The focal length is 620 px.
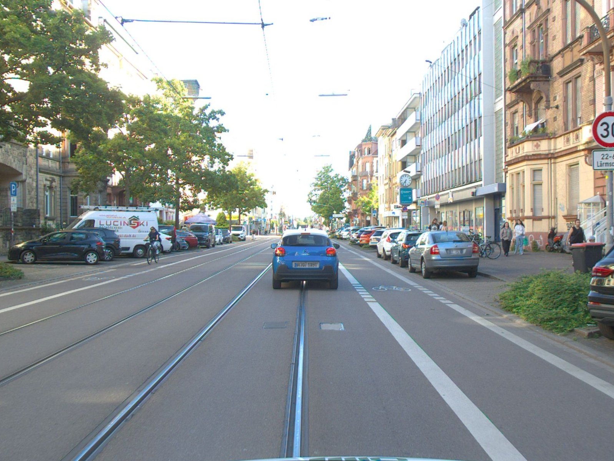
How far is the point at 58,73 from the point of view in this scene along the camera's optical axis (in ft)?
63.4

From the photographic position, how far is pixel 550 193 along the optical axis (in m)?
31.0

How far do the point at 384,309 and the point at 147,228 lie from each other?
24266mm

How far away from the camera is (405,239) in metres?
25.0

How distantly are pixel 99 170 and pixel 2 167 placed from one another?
5.39m

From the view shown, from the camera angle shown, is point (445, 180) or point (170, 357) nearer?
point (170, 357)

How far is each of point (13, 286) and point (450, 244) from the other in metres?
13.2

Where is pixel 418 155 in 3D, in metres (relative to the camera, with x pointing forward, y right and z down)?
(72.81, 13.24, -8.49)

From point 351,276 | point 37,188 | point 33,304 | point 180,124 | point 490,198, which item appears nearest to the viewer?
point 33,304

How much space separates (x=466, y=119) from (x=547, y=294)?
3987cm

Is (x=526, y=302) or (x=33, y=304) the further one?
(x=33, y=304)

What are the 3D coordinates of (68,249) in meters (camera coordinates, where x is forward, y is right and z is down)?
(27.68, -10.50, 0.81)

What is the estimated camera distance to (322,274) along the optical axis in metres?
15.1

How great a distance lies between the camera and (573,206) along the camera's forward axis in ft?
96.0

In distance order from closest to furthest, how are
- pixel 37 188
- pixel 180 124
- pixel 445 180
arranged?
pixel 37 188, pixel 180 124, pixel 445 180

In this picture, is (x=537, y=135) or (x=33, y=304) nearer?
(x=33, y=304)

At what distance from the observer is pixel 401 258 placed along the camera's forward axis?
2552 centimetres

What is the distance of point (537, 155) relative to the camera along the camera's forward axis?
102ft

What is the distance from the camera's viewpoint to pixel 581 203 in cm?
2593

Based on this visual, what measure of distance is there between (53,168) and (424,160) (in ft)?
126

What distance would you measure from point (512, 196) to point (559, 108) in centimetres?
584

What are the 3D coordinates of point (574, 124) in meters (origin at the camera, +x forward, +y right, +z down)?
(28.73, 12.56, -4.73)

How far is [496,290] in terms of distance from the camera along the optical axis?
1536 cm
